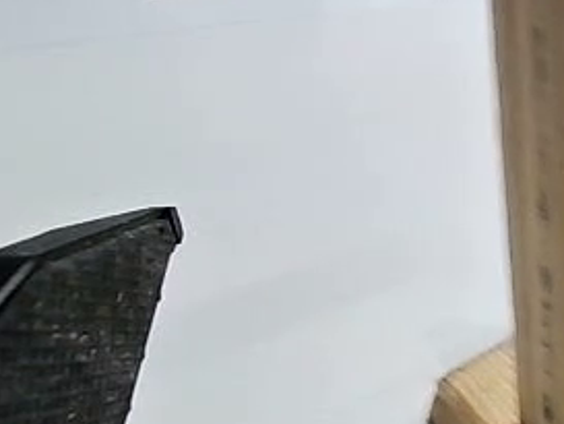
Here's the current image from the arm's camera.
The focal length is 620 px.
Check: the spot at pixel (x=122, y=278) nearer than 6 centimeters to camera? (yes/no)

No

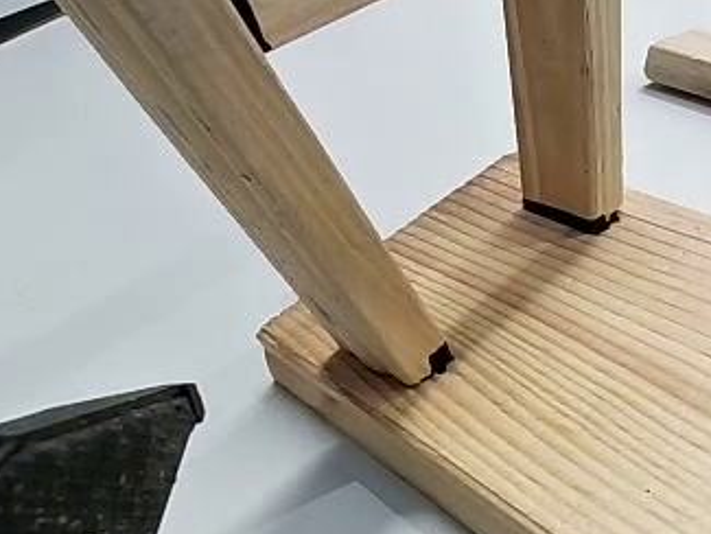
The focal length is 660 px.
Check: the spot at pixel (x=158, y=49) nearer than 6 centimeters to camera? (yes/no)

No

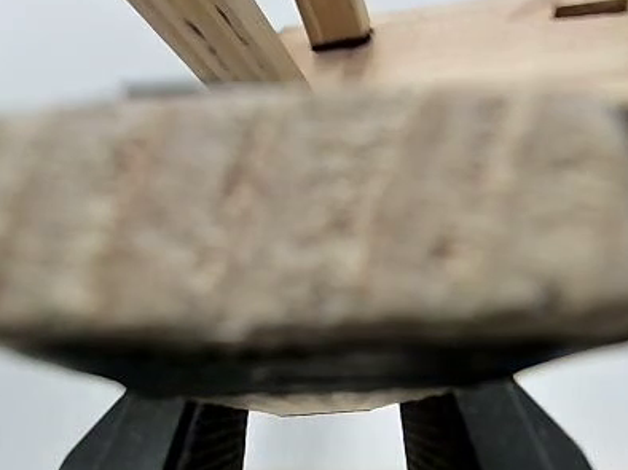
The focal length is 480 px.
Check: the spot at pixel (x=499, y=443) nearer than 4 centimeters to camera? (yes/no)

No

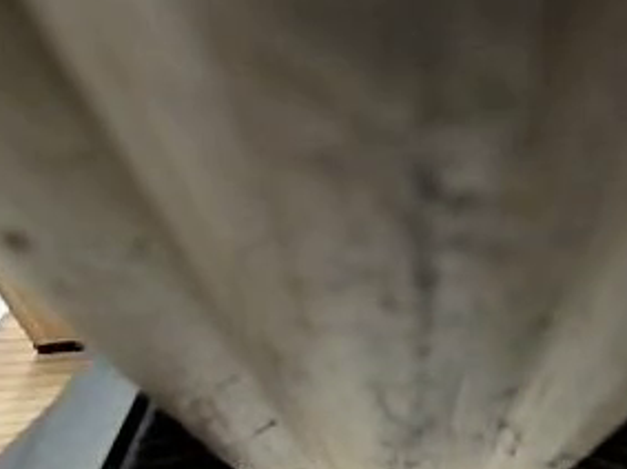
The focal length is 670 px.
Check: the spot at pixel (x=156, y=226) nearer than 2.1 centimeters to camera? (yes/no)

No

